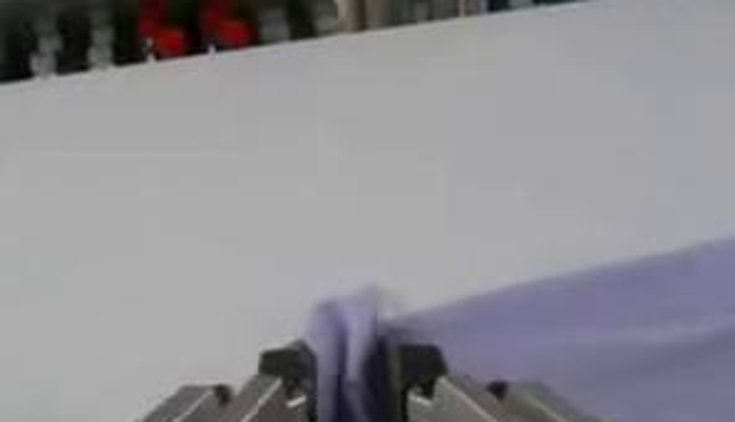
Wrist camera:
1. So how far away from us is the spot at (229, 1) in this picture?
42.5 in
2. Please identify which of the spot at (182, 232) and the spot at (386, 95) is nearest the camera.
the spot at (182, 232)
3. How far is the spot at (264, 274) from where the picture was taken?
10.5 in
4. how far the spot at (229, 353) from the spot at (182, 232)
2.6 in
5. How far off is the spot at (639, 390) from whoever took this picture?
10.0 in
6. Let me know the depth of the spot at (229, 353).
9.4 in
